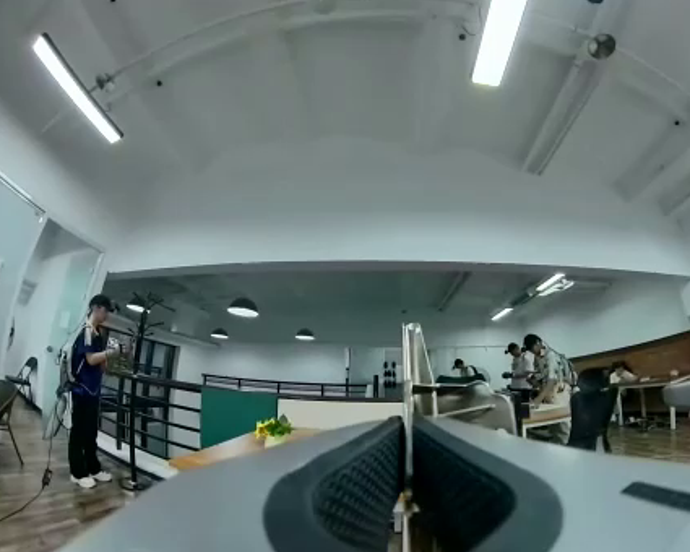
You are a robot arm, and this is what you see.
If you measured straight from the spot at pixel (426, 140) to the spot at pixel (382, 312) with a ruler, what would you get? A rough figure will do. Tell me briefly.
Estimated: 4.2 m.
The spot at pixel (505, 120) is how far from the spot at pixel (205, 127)? A rough figure will do. Tell me briefly.
3.5 m or so.
I need to know which is nearer the camera, the spot at pixel (205, 127) or the spot at pixel (593, 146). Tell me briefly.
The spot at pixel (593, 146), it seems.
Say the depth of the spot at pixel (319, 328). A rough figure will do. Tell me briefly.
6.0 m, roughly.
